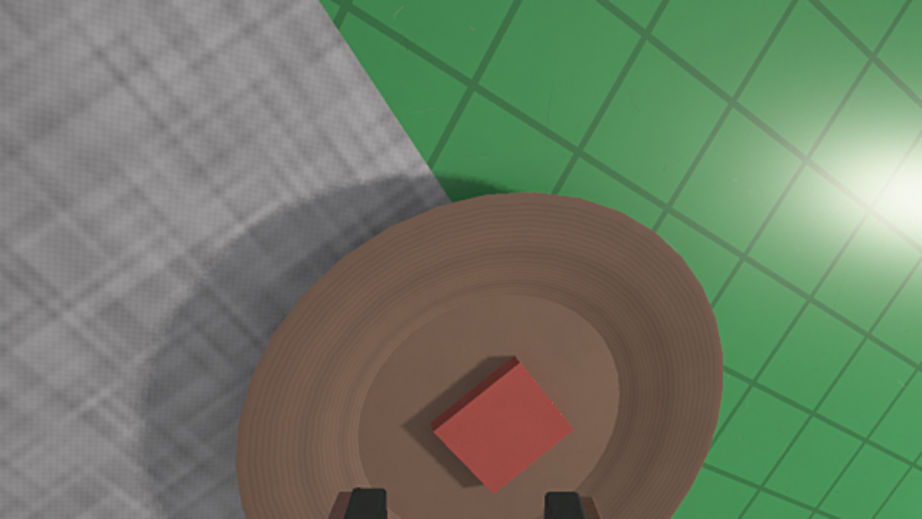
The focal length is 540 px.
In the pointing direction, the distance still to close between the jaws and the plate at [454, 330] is 10 centimeters.
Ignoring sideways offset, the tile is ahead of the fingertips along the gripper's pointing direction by 10 centimeters.
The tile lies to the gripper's right.
